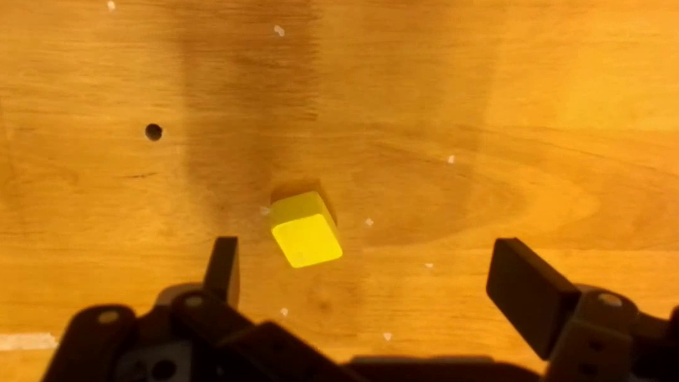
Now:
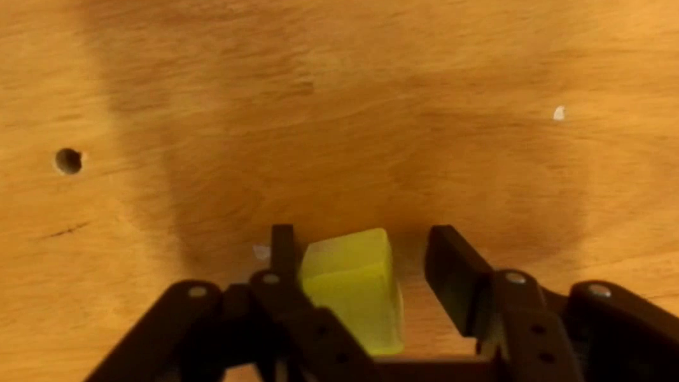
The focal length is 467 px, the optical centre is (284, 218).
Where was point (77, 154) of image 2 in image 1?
[160, 129]
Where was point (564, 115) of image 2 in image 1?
[453, 160]
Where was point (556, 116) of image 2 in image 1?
[449, 160]
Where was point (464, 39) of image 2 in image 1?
[407, 108]
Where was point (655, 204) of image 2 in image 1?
[494, 219]
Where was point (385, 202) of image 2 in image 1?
[345, 192]
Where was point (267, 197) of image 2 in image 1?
[275, 177]
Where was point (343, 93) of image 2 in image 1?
[333, 124]
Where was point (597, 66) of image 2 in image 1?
[475, 137]
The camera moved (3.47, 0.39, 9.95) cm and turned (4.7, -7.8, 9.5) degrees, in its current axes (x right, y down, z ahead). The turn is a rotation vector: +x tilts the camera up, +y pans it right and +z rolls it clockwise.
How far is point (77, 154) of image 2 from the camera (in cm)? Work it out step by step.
Match in image 1: (160, 129)
Lens distortion: small
Corrected for the turn = (160, 129) rotated by (-4.7, 7.8, -9.5) degrees = (217, 186)
Disparity in x = 217 - 77 = 140 px
Pixels from centre = 217 - 284 = -67 px
Depth = (focal length · move right - pixels from centre · move ahead) / disparity = (467 · 3.47 - (-67) · 9.95) / 140 = (1620.49 - (-666.65)) / 140 = 2287.14 / 140 = 16.3 cm
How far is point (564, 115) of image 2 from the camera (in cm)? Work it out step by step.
Match in image 1: (453, 160)
Lens distortion: small
Corrected for the turn = (453, 160) rotated by (-4.7, 7.8, -9.5) degrees = (517, 162)
Disparity in x = 517 - 564 = -47 px
Pixels from centre = 517 - 284 = 233 px
Depth = (focal length · move right - pixels from centre · move ahead) / disparity = (467 · 3.47 - 233 · 9.95) / (-47) = (1620.49 - 2318.35) / (-47) = -697.86 / (-47) = 14.8 cm
